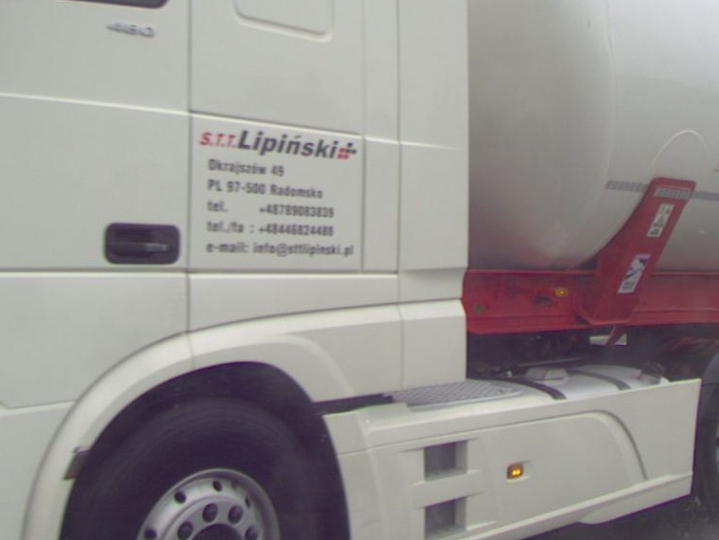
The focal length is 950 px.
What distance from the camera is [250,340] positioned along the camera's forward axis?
3186 mm

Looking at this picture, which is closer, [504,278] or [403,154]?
[403,154]

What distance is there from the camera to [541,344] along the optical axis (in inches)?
227

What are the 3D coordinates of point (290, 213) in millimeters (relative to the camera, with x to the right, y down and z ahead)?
(-248, -191, 3327)

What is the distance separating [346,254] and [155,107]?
923mm

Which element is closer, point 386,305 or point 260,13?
point 260,13

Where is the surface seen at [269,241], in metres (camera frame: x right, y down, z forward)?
(-0.31, -0.09, 3.19)

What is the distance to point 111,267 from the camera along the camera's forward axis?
2.83 meters

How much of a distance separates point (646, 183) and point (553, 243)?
570 millimetres

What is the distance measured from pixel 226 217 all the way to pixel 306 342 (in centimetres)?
52

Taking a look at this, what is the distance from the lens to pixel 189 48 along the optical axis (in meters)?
3.01

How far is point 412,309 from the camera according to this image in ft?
12.3

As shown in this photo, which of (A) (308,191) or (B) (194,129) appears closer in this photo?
(B) (194,129)

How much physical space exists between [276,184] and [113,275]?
703mm

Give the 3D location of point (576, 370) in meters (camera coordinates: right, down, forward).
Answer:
(1.17, 0.53, 5.26)

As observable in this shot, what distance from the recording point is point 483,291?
4051 millimetres

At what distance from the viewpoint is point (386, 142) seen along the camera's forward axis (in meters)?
3.65

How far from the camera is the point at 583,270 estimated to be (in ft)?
17.6

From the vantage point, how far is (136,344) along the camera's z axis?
9.49ft

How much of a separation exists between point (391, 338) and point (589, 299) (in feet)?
7.26

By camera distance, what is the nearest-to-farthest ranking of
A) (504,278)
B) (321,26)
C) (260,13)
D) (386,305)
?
(260,13), (321,26), (386,305), (504,278)

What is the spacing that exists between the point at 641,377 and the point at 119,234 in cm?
356

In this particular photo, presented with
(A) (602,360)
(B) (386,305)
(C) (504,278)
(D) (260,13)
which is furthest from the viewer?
(A) (602,360)
